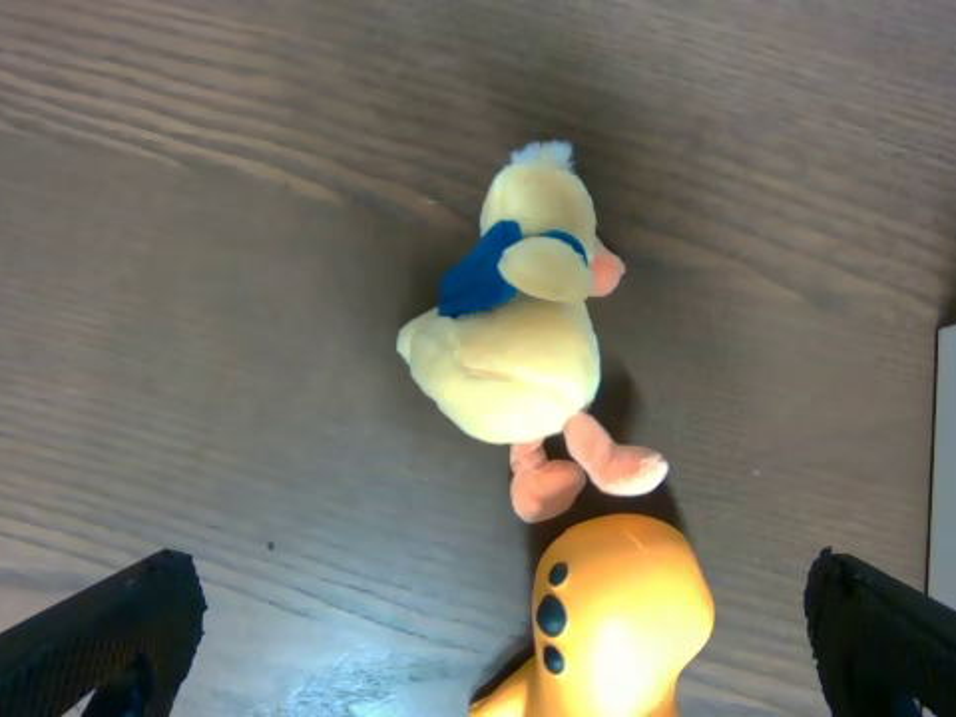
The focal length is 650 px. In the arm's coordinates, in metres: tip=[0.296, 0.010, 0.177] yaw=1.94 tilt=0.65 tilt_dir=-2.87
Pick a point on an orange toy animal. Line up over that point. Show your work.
Orange toy animal: pixel (622, 598)
Spot straight below the gripper: (459, 522)
Offset right in the picture: about 0.055 m
Offset up in the picture: about -0.022 m
Picture right, in the arm's axes = (cos(yaw), sin(yaw)) = (cos(1.94), sin(1.94)) = (-0.361, 0.933)
Picture up, in the arm's axes = (-sin(yaw), cos(yaw)) = (-0.933, -0.361)
Move = offset right * picture right + offset up * picture up = 0.055 * (-0.361, 0.933) + (-0.022) * (-0.933, -0.361) = (0.001, 0.059) m
Goal = tip + move = (0.296, 0.010) + (0.001, 0.059) = (0.297, 0.069) m
Distance to move = sqrt(0.001^2 + 0.059^2) = 0.059 m
Lined up before moving (within 0.02 m)? 0.059 >= 0.02, so no
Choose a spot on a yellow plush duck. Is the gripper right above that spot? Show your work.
Yellow plush duck: pixel (498, 349)
Spot straight below the gripper: (459, 522)
Offset right in the picture: about 0.011 m
Offset up in the picture: about 0.062 m
Picture right, in the arm's axes = (cos(yaw), sin(yaw)) = (cos(1.94), sin(1.94)) = (-0.361, 0.933)
Picture up, in the arm's axes = (-sin(yaw), cos(yaw)) = (-0.933, -0.361)
Move = offset right * picture right + offset up * picture up = 0.011 * (-0.361, 0.933) + 0.062 * (-0.933, -0.361) = (-0.062, -0.012) m
Goal = tip + move = (0.296, 0.010) + (-0.062, -0.012) = (0.234, -0.002) m
Distance to move = sqrt((-0.062)^2 + (-0.012)^2) = 0.063 m
Lined up (within 0.02 m)? 0.063 >= 0.02, so no
